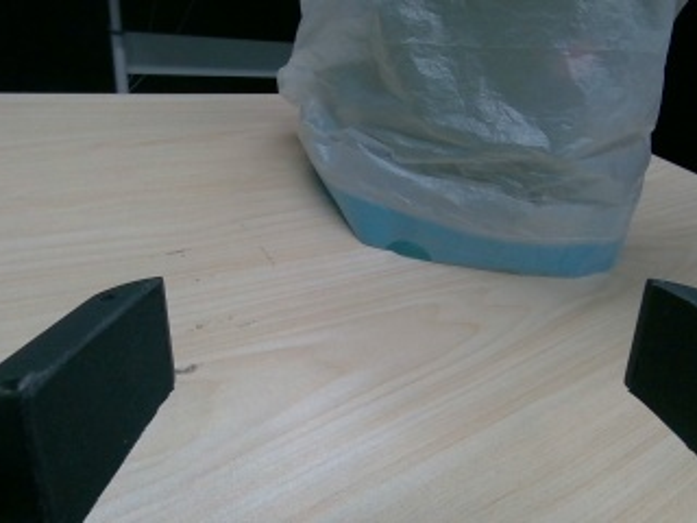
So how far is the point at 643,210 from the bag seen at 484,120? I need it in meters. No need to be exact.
approx. 0.26 metres
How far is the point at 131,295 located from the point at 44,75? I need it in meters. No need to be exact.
approx. 2.27 metres
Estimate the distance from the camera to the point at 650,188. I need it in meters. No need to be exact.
approx. 0.46 metres
